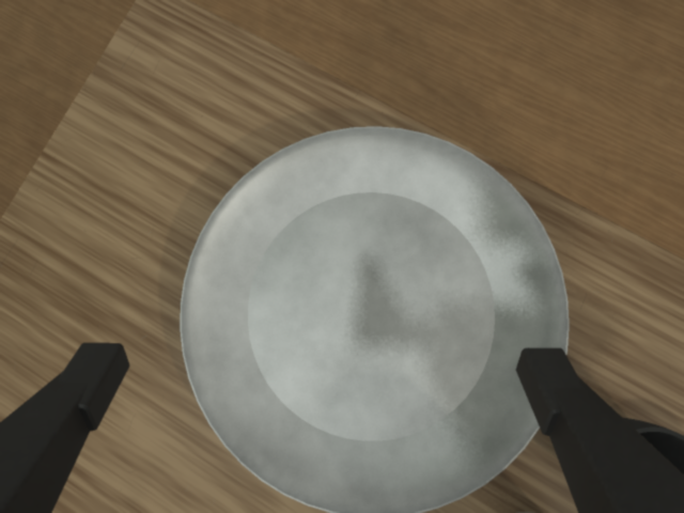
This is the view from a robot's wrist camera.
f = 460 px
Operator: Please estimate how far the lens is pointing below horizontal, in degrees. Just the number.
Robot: 83
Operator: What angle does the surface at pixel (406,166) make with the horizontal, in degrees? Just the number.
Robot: 21
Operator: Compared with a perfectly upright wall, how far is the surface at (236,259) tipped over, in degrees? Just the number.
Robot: 72
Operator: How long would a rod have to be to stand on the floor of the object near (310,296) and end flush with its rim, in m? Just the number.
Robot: 0.022
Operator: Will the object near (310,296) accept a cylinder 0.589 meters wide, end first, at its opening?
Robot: no
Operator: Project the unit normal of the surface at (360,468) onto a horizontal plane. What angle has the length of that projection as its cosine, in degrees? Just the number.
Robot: 71
